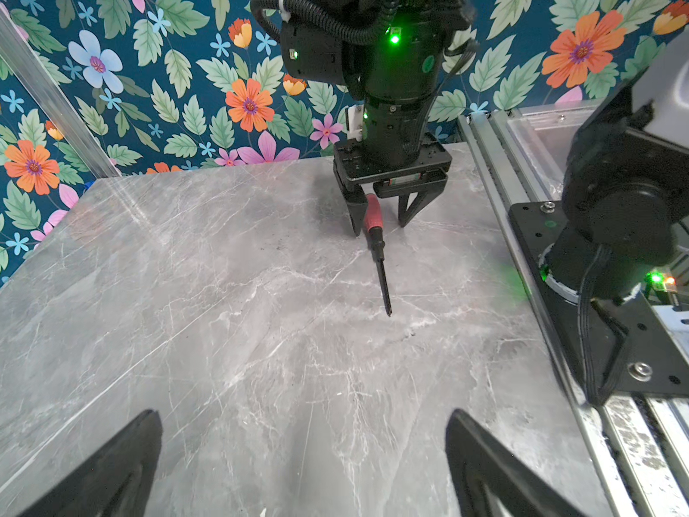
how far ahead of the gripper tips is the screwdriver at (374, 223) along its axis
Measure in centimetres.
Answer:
27.4 cm
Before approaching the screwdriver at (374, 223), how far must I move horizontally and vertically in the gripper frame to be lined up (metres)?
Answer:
right by 0.081 m; down by 0.035 m
